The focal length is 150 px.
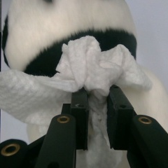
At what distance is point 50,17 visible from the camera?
0.415 ft

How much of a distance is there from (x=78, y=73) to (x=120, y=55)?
0.029 meters

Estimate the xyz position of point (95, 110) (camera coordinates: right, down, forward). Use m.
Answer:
(0.007, 0.016, 0.093)

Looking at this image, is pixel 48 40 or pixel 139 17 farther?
pixel 139 17

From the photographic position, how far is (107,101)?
0.303 ft

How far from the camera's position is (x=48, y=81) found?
0.293 ft

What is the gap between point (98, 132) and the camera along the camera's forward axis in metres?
0.088

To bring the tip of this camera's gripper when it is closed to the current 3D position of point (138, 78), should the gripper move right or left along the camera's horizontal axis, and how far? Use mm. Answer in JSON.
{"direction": "right", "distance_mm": 29}

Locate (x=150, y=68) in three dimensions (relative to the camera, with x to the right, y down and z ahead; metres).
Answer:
(0.114, -0.027, 0.265)

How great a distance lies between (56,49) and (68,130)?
0.076 meters

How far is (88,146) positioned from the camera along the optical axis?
0.284ft

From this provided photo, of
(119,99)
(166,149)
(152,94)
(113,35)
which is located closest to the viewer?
(166,149)

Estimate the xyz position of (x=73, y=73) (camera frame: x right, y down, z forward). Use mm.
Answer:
(-7, -6, 91)

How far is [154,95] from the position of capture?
10.7cm

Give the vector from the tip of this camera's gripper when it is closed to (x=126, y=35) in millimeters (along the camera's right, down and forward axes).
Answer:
(33, -52, 29)

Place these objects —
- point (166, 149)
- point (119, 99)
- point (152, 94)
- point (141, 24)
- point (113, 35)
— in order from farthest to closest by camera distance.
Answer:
point (141, 24)
point (113, 35)
point (152, 94)
point (119, 99)
point (166, 149)

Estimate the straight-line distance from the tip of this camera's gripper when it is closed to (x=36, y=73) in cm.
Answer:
5.4

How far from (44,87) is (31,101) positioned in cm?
1.2

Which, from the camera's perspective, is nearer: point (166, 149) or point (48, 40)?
point (166, 149)

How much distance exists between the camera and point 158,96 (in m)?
0.107

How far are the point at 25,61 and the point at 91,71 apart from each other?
7.2cm

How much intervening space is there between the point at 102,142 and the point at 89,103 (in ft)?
0.077

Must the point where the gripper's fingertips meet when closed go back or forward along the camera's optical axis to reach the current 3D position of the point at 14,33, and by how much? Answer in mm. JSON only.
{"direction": "forward", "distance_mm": 23}

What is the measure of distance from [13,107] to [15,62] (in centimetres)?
6.2

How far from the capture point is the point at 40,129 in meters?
0.102

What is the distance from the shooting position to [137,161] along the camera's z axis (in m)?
0.063

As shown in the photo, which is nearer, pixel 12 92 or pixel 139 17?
pixel 12 92
